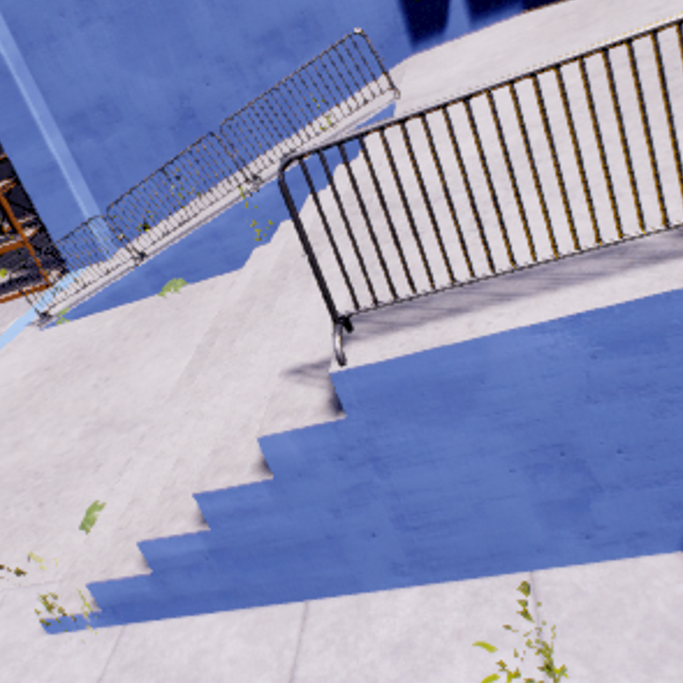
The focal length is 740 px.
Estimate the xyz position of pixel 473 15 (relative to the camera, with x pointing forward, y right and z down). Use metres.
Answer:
(11.83, 2.04, -5.20)

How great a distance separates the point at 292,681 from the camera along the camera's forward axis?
12.7 ft

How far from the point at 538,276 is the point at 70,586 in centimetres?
363

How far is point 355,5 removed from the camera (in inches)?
469

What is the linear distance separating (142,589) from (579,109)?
15.6ft

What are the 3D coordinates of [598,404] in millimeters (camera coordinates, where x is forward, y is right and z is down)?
(3474, 1133, 273)

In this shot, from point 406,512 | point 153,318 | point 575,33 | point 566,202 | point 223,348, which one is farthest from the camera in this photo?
point 153,318

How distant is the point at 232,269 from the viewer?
10.6 metres

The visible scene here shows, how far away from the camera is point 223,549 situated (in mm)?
4214

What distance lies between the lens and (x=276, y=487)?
12.9 feet

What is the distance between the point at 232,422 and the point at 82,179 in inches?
427

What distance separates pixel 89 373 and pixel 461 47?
7161mm

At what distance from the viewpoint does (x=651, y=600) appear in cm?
363

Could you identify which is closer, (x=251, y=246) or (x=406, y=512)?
(x=406, y=512)

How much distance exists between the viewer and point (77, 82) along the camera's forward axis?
13.0m

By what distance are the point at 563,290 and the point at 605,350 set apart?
1.09ft

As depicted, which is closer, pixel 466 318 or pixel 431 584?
pixel 466 318

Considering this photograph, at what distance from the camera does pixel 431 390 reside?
3540 millimetres

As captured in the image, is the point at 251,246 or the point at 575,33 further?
the point at 251,246

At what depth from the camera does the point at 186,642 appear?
171 inches

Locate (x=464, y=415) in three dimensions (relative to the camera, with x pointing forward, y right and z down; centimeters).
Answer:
(359, 56, 34)

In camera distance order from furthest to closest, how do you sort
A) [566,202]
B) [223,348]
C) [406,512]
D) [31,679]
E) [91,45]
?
[91,45] > [223,348] > [31,679] > [406,512] > [566,202]

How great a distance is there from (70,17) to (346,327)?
11329mm
